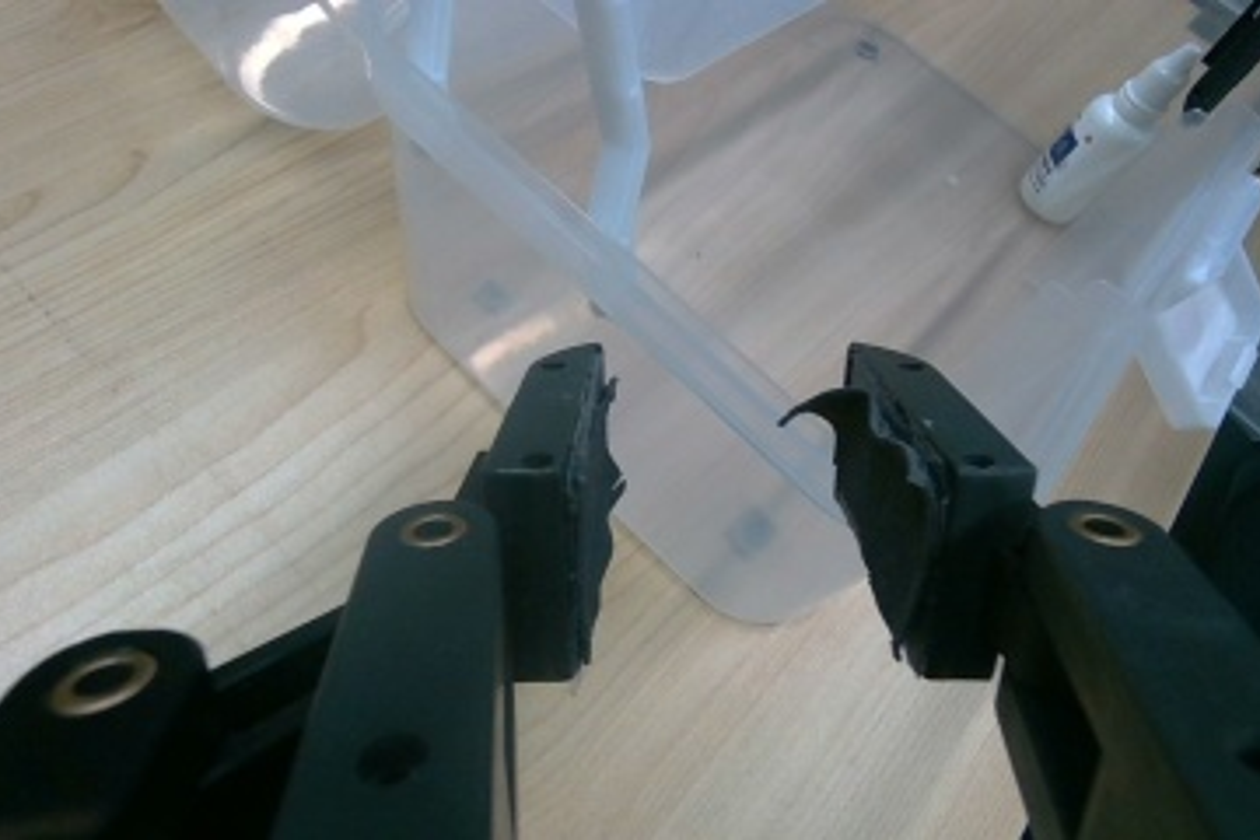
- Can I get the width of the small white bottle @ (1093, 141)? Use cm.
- 2.9 cm
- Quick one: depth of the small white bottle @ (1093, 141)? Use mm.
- 318 mm
